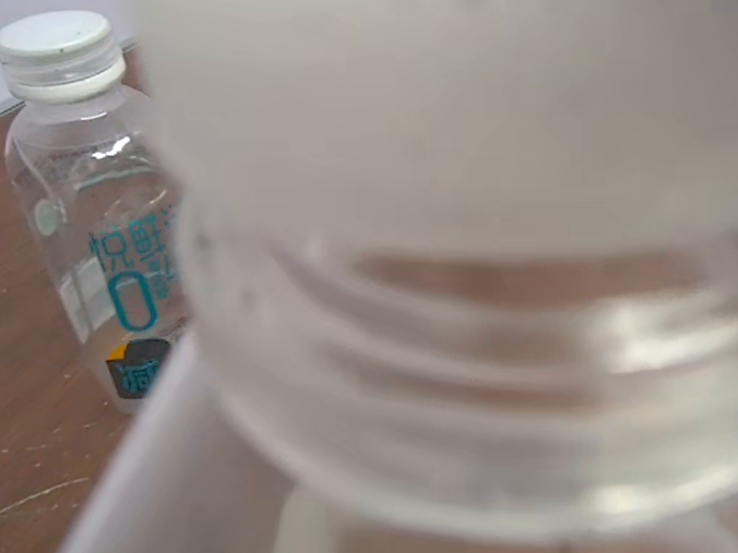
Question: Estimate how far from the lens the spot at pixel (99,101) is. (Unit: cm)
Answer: The range from the camera to the spot at pixel (99,101) is 29.4 centimetres.

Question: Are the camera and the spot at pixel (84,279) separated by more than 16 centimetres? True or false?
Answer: True.

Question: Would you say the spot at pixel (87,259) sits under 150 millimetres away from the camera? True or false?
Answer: False.

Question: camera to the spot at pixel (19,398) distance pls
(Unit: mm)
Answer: In this image, the depth of the spot at pixel (19,398) is roughly 388 millimetres.

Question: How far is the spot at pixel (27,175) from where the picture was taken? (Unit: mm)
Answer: Relative to the camera, the spot at pixel (27,175) sits at a depth of 308 millimetres.

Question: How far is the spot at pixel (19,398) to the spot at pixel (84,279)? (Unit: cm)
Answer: Measured in 3D, the distance from the spot at pixel (19,398) to the spot at pixel (84,279) is 9.1 centimetres.

